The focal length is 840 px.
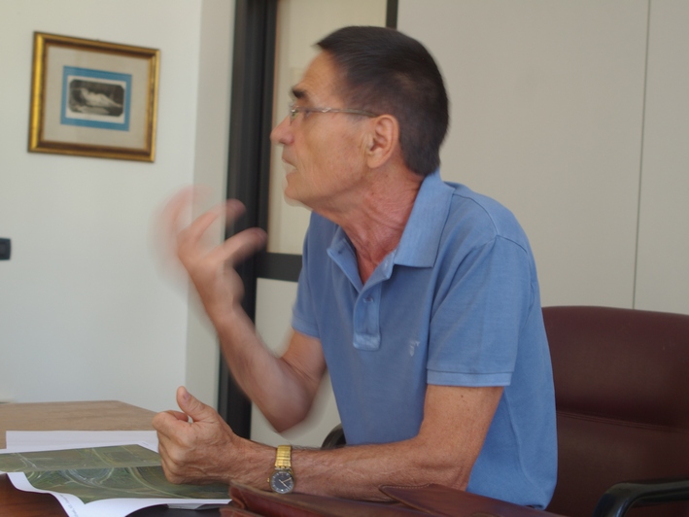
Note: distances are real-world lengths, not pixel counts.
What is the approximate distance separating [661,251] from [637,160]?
0.25 metres

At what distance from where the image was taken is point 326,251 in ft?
5.50

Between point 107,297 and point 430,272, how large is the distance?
3138mm

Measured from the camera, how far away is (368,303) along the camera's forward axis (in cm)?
144

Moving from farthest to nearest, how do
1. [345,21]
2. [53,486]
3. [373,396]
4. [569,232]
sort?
[345,21]
[569,232]
[373,396]
[53,486]

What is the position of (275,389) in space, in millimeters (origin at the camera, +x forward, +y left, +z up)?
(1622, 133, -252)

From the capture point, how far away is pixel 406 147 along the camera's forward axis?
1.50 meters

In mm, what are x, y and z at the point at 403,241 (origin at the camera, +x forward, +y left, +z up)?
(1386, -98, 28)

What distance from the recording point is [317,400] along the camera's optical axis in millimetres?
1730

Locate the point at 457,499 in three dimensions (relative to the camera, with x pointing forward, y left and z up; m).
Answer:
(0.85, -0.11, -0.24)

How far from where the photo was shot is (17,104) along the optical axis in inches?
157

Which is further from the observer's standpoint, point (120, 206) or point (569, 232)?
point (120, 206)

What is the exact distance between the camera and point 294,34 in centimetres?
405

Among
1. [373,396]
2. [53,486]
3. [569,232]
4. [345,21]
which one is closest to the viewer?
[53,486]

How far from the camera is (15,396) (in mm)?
4034

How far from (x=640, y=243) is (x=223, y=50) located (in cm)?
264

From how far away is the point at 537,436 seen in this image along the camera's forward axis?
1.37 meters

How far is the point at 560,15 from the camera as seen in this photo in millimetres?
2469

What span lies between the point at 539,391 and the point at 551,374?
0.05m

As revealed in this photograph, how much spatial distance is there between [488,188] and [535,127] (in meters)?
0.26

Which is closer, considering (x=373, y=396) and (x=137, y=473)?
(x=137, y=473)

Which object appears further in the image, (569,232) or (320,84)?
(569,232)

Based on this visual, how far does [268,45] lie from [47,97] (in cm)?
110
